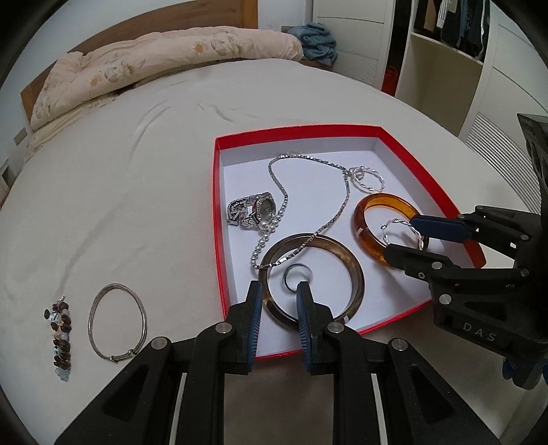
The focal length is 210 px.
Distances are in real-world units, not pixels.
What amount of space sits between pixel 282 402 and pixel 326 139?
0.250 m

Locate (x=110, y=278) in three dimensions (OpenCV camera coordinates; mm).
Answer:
(-150, 40, 141)

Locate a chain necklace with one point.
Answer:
[284,192]

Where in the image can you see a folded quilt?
[154,58]

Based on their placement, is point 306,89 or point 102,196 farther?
point 306,89

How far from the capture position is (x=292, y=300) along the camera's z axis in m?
0.137

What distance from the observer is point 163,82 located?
62.0cm

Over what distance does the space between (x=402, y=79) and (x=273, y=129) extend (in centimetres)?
131.3

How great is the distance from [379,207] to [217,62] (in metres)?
1.089

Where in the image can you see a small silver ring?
(285, 277)

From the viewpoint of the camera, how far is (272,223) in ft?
0.567

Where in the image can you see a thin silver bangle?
(116, 325)

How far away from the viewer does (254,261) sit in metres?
0.152

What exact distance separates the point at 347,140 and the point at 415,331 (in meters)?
0.214

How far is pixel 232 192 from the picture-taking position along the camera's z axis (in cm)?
19.7

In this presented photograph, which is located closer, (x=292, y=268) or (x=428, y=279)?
(x=428, y=279)

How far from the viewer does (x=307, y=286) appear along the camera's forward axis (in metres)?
0.114

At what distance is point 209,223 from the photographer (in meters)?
0.178

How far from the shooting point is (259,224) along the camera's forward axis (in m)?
0.167

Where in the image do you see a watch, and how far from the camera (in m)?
(260, 211), 0.169 m

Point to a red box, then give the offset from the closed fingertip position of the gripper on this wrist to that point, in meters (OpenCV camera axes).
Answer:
(219, 219), offset (-0.043, -0.045, 0.021)

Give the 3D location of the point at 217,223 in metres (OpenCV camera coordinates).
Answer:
(-0.043, -0.007, 0.143)

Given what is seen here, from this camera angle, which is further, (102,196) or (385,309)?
(102,196)
